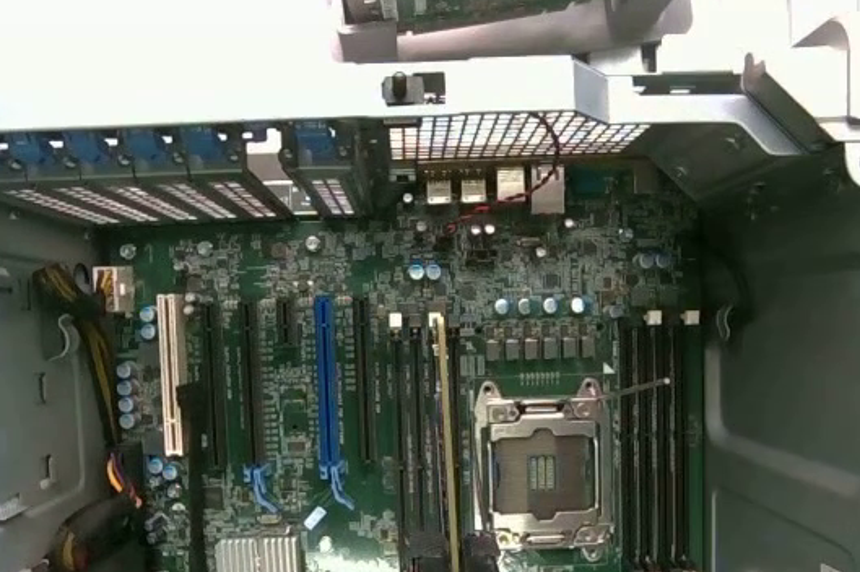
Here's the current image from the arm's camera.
the processor socket at pixel x=543, y=447 real width	2.9 inches.
depth reading for the processor socket at pixel x=543, y=447	13.9 inches.
the vent grille at pixel x=467, y=137 distance from the processor socket at pixel x=543, y=447	6.7 inches.
